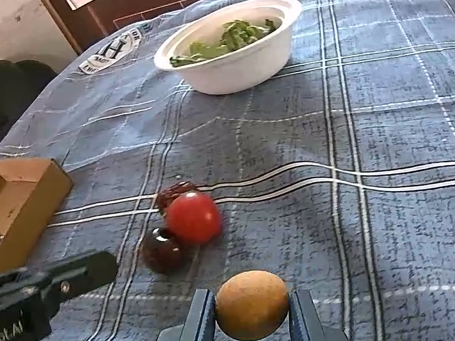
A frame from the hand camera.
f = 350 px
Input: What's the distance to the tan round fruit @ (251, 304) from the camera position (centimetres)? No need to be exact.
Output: 11
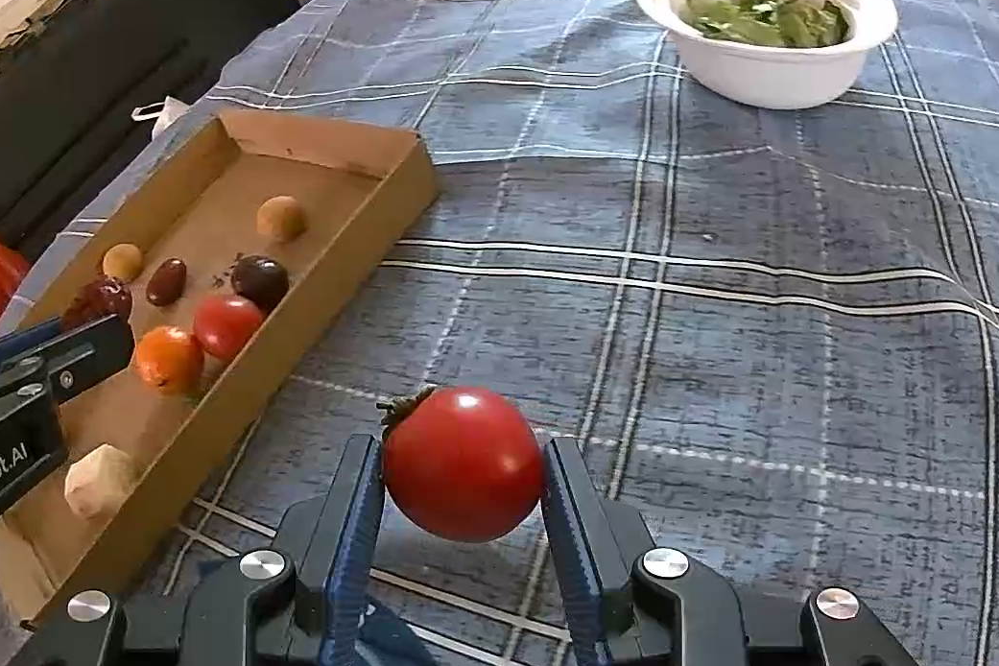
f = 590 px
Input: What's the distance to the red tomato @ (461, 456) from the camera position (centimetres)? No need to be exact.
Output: 11
